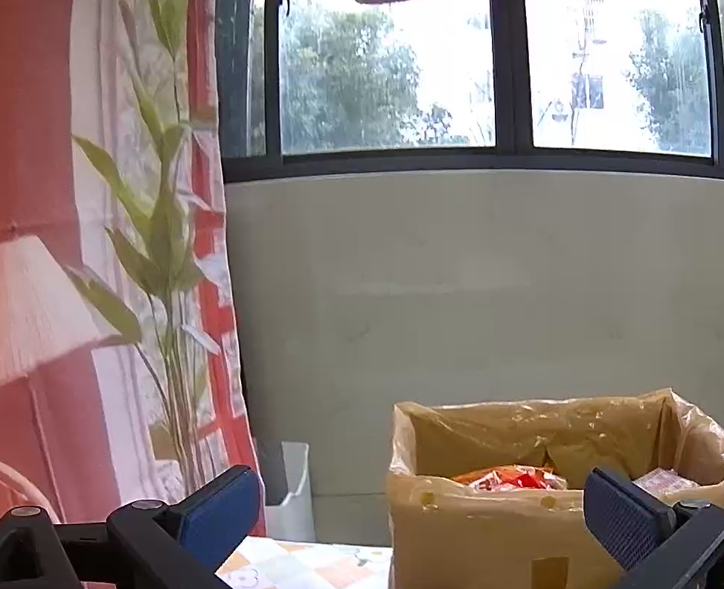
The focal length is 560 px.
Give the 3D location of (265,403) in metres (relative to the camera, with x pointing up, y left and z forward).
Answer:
(-0.325, 0.295, 1.636)

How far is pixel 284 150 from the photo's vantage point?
5.540ft

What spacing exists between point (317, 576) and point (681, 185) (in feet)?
4.924

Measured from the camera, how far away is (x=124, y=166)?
60.8 cm

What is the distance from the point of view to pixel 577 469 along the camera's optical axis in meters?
0.536

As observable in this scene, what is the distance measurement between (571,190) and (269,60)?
39.39 inches

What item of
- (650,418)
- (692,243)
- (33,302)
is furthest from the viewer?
(692,243)

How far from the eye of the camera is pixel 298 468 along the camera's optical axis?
4.162 feet

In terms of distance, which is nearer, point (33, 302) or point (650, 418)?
point (33, 302)

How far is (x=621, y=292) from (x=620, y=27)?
895 millimetres

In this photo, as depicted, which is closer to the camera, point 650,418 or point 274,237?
point 650,418

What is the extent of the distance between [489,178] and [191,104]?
0.959 meters

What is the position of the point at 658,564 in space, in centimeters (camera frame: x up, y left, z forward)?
(-4.0, -4.4, 6.7)

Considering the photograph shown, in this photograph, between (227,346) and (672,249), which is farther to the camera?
(672,249)

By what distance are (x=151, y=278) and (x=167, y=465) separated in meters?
0.243

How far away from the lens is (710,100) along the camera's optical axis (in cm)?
155.4

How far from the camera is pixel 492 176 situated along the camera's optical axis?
1505 millimetres

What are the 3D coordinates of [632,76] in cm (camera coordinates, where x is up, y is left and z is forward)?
(74.0, -86.2, 157.1)

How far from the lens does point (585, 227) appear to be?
150.8 cm

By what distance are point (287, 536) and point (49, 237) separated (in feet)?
2.618

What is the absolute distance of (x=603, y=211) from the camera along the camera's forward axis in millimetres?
1496

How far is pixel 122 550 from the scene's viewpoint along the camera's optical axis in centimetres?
8.1

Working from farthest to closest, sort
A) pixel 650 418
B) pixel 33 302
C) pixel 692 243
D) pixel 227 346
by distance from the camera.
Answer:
pixel 692 243, pixel 227 346, pixel 650 418, pixel 33 302
